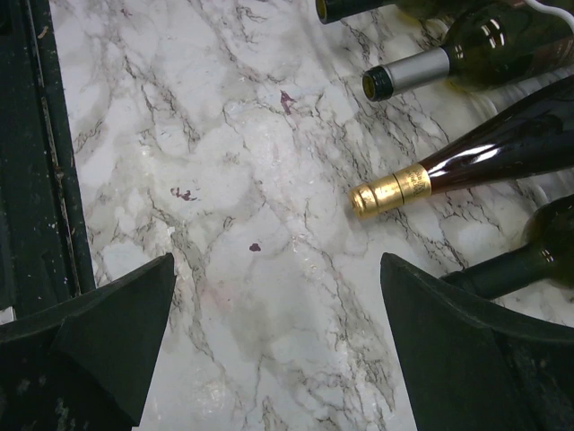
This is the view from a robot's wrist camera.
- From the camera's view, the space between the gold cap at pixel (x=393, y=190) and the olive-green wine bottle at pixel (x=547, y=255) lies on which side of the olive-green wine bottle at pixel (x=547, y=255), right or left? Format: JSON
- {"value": "left"}
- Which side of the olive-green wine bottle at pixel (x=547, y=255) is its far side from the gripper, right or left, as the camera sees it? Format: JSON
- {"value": "right"}
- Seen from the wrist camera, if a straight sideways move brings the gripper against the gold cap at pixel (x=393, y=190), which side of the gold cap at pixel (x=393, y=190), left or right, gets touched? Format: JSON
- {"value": "left"}
